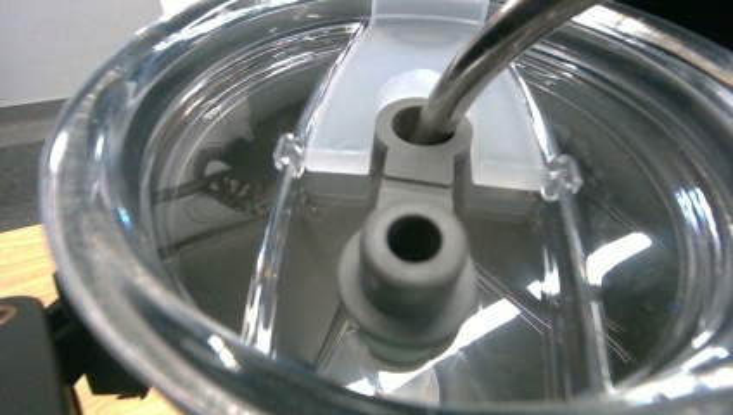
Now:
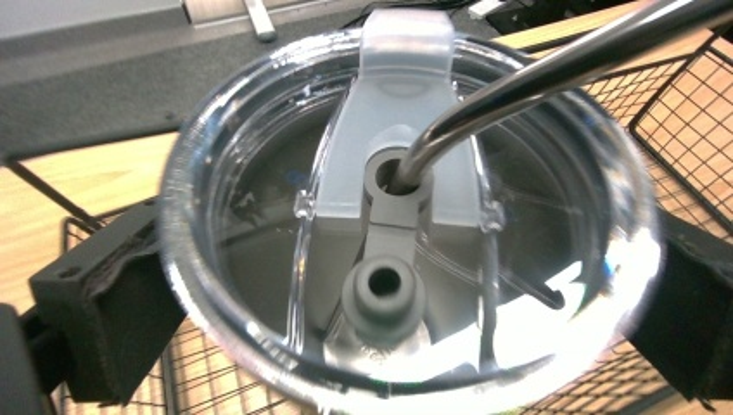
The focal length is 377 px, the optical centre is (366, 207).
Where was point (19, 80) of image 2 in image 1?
[29, 140]
